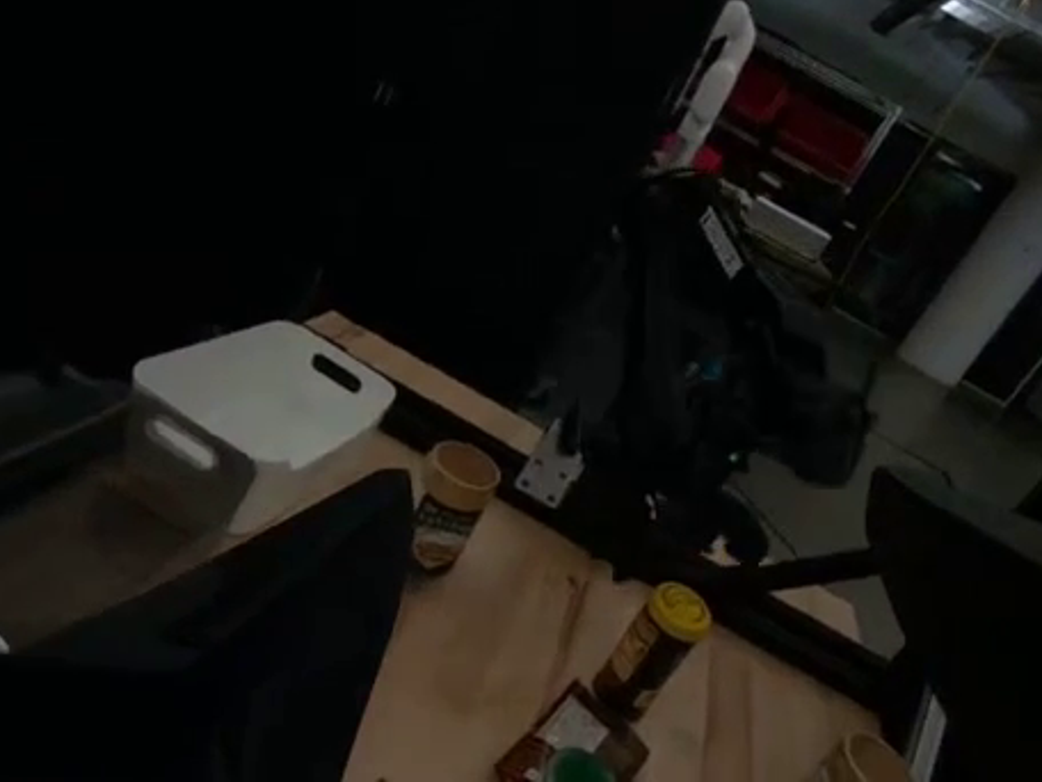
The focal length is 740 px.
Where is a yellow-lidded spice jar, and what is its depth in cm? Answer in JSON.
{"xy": [670, 625], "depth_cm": 54.7}
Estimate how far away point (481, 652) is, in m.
0.58
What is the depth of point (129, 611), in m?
0.06
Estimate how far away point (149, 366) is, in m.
0.55
